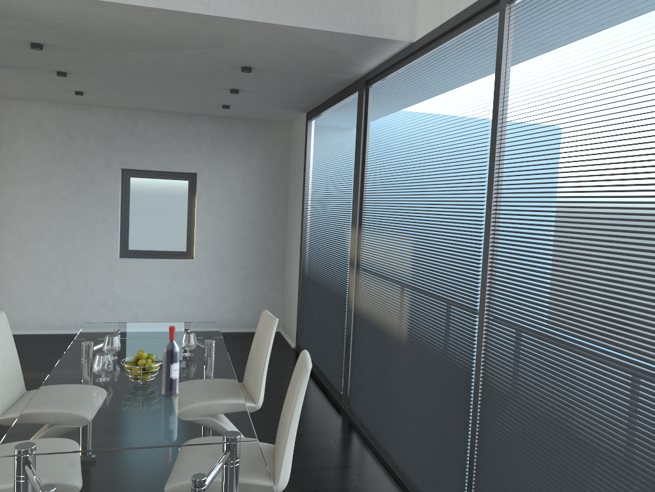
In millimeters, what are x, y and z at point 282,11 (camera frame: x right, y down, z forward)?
(-262, -1361, 3294)

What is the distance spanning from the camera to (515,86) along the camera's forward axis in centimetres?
245

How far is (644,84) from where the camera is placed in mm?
1759

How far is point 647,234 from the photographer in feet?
5.68

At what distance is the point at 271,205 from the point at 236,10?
415 cm

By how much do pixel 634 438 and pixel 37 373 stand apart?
5.03 m

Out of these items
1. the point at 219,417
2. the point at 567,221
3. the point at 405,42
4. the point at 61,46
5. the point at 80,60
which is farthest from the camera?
the point at 80,60

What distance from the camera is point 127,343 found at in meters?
3.60

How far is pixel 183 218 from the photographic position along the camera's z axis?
23.7 feet

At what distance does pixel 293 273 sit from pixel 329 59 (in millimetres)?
3257

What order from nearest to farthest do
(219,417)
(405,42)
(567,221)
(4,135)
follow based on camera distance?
(567,221) → (219,417) → (405,42) → (4,135)

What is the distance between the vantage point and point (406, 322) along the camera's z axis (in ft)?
11.6

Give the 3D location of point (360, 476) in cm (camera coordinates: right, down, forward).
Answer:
(20, 143, 353)

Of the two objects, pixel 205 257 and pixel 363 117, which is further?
pixel 205 257

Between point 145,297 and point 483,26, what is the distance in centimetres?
544

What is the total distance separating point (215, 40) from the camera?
12.1 ft

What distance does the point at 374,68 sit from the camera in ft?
13.8

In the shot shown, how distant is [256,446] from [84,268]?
5.33m

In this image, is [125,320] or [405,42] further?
[125,320]

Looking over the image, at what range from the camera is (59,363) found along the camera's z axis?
309 cm

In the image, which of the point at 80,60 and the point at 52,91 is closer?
the point at 80,60

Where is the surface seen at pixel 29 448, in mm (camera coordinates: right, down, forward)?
(-1078, 731, 2054)

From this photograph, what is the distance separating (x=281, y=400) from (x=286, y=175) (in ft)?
10.9
